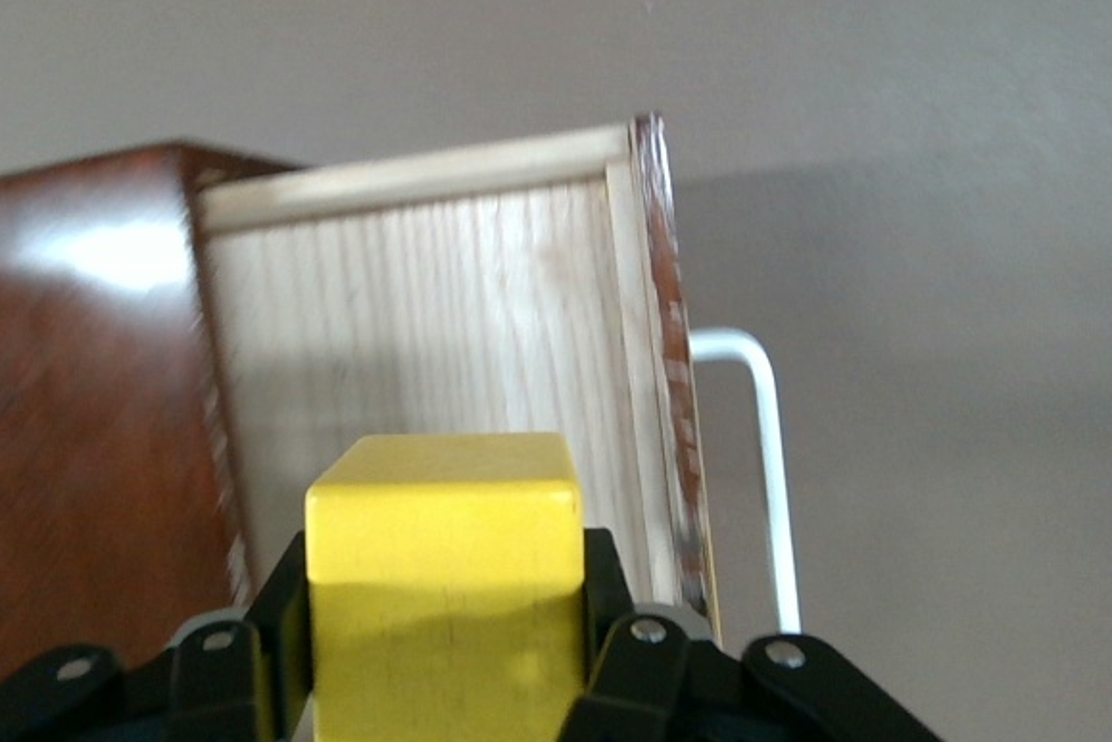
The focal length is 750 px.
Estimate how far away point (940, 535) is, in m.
0.401
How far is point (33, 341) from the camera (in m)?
0.265
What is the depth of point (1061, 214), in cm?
37.8
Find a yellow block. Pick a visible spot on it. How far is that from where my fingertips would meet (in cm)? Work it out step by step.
Where the fingertips would meet: pixel (453, 564), depth ≈ 16.4 cm
Yellow block: pixel (444, 539), depth ≈ 13.7 cm
Forward = object depth - fingertip depth = 13.7 - 16.4 = -2.7 cm
Right of the fingertips ≈ 0.0 cm
Down from the fingertips ≈ -1.4 cm
Straight-line distance = √(forward² + right² + down²) = √((-2.7)² + 0.0² + (-1.4)²) = 3.0 cm
